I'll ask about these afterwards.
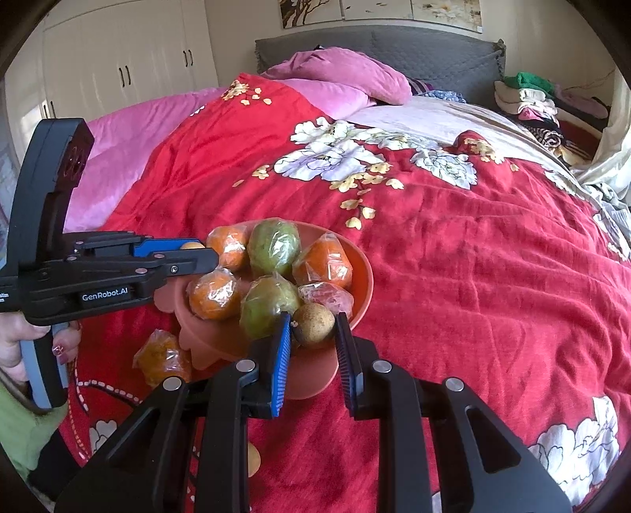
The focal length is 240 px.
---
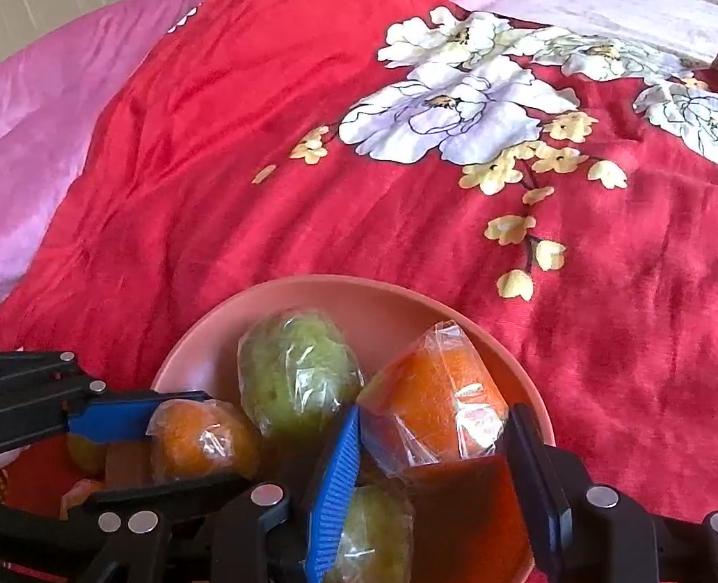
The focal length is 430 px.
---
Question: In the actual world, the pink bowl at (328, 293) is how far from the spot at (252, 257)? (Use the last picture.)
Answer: 0.064 m

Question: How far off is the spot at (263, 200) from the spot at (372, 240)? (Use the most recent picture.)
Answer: 0.074 m

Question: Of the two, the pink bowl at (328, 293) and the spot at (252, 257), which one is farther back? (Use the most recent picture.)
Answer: the spot at (252, 257)

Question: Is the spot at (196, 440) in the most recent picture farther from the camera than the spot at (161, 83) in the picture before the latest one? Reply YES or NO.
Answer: NO

